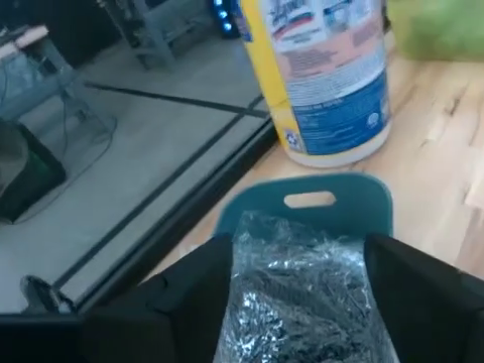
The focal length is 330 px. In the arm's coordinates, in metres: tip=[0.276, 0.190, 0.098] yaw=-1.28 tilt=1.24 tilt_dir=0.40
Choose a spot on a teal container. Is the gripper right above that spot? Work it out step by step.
Teal container: pixel (358, 216)
Where the gripper would land: (333, 318)
Error right in the picture ≈ 0.022 m
Error up in the picture ≈ 0.072 m
Picture right, in the arm's axes = (cos(yaw), sin(yaw)) = (cos(-1.28), sin(-1.28)) = (0.287, -0.958)
Picture up, in the arm's axes = (-sin(yaw), cos(yaw)) = (0.958, 0.287)
Move = error right × picture right + error up × picture up = 0.022 × (0.287, -0.958) + 0.072 × (0.958, 0.287) = (0.075, 0.000) m
Goal = tip + move = (0.276, 0.190) + (0.075, 0.000) = (0.351, 0.190) m
Length of the move = √(0.075² + 0.000²) = 0.075 m
Lined up (within 0.02 m)? 0.075 ≥ 0.02, so no
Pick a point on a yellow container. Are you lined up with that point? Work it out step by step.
Yellow container: pixel (314, 40)
Where the gripper would land: (333, 318)
Error right in the picture ≈ 0.022 m (measured in the arm's xy plane; from this camera angle, the point appears left of the landing spot)
Error up in the picture ≈ 0.155 m
Picture right, in the arm's axes = (cos(yaw), sin(yaw)) = (cos(-1.28), sin(-1.28)) = (0.287, -0.958)
Picture up, in the arm's axes = (-sin(yaw), cos(yaw)) = (0.958, 0.287)
Move = error right × picture right + error up × picture up = 0.022 × (0.287, -0.958) + 0.155 × (0.958, 0.287) = (0.155, 0.023) m
Goal = tip + move = (0.276, 0.190) + (0.155, 0.023) = (0.431, 0.213) m
Length of the move = √(0.155² + 0.023²) = 0.157 m
Lined up (within 0.02 m)? 0.157 ≥ 0.02, so no
